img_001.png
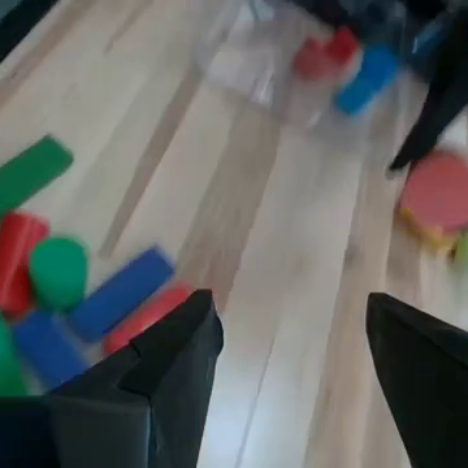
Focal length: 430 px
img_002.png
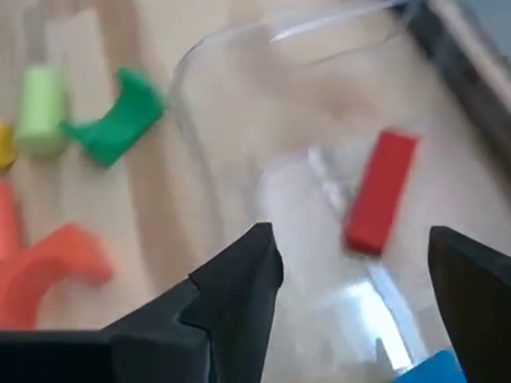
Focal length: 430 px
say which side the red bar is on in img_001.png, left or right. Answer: Left.
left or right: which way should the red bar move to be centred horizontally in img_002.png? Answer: Left.
